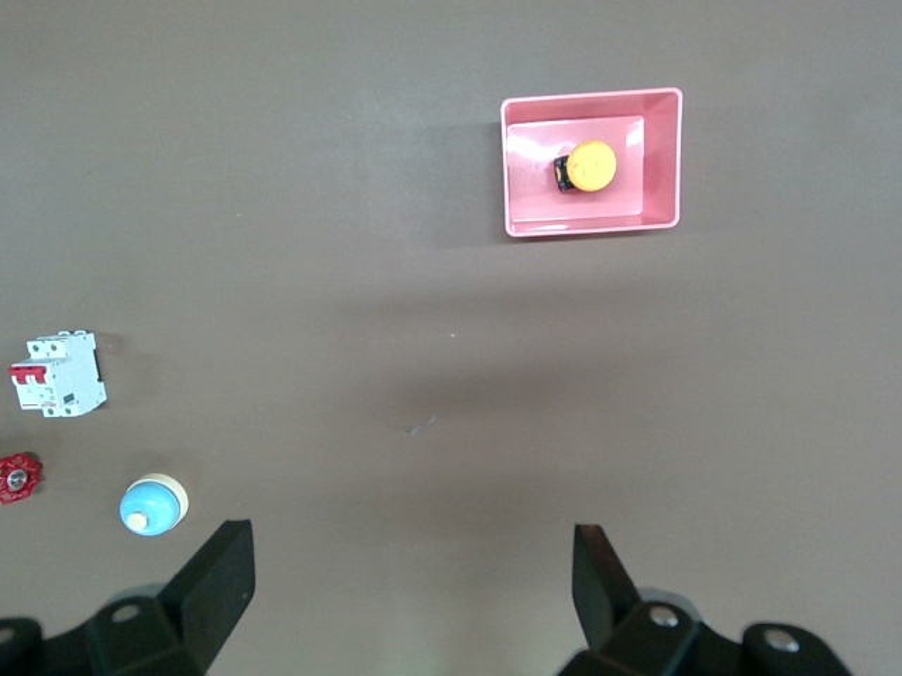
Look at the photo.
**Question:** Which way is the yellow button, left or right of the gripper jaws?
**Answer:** right

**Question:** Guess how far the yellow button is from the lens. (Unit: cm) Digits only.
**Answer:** 43.0

